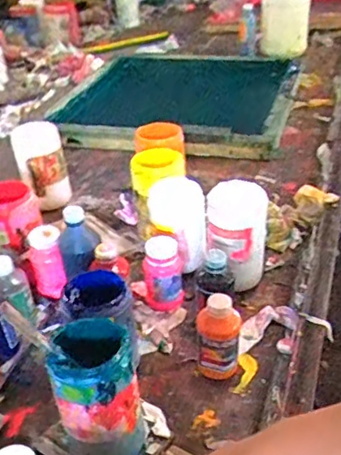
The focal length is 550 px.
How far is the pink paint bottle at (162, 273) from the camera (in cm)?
89.3
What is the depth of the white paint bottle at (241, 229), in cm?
92.2
